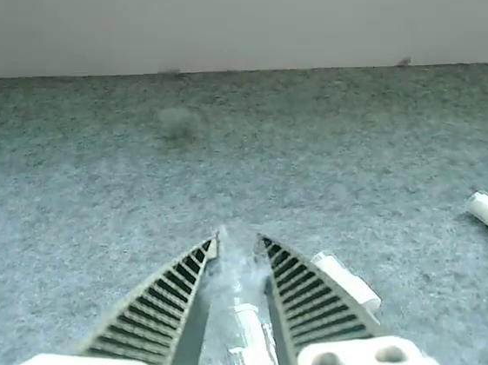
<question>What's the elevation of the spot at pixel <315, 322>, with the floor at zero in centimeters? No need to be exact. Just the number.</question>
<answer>12</answer>
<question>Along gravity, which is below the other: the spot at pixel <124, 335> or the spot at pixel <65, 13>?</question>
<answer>spot at pixel <65, 13></answer>
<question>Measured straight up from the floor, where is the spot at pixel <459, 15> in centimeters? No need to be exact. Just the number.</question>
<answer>6</answer>
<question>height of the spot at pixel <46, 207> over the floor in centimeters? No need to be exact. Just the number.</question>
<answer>0</answer>
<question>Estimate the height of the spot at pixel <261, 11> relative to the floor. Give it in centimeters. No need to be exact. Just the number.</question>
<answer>6</answer>
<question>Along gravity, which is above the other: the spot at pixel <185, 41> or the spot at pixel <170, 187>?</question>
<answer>spot at pixel <185, 41></answer>
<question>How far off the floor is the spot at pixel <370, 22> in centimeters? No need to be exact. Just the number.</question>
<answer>5</answer>
